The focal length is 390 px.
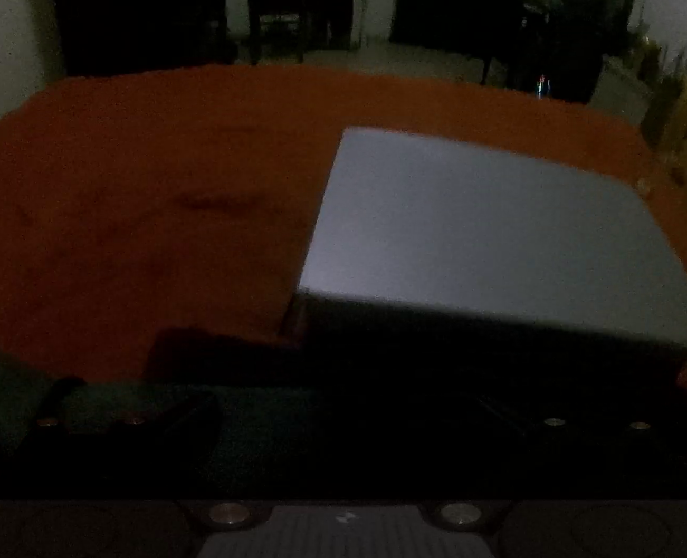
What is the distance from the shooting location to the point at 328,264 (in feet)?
0.98

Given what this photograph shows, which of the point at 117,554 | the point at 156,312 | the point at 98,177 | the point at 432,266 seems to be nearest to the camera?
the point at 117,554

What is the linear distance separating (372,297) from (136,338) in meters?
0.29

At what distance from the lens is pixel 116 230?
532mm

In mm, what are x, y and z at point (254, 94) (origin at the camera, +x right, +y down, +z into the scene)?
(-209, -438, 864)

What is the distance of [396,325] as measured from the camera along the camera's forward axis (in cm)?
28.2

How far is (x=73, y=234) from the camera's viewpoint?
1.707ft

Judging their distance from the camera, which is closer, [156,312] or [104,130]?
[156,312]

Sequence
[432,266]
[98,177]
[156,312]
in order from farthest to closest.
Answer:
[98,177] > [156,312] > [432,266]

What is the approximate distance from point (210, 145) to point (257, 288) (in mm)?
365

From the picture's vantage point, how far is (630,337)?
0.26 m

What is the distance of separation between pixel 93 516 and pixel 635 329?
0.36 m

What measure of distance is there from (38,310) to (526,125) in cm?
103.2

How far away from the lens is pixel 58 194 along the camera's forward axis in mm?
582

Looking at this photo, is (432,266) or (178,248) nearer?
(432,266)

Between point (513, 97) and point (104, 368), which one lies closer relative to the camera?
point (104, 368)

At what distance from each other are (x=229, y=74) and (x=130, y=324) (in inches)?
32.80

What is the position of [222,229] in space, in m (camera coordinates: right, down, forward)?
(-0.166, -0.070, 0.534)

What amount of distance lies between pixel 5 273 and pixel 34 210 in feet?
0.49

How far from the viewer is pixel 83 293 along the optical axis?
0.45 metres

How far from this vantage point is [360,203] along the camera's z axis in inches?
13.65

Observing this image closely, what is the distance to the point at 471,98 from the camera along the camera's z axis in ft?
3.04

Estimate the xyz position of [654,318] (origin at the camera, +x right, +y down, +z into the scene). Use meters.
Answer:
(0.275, 0.027, 0.278)
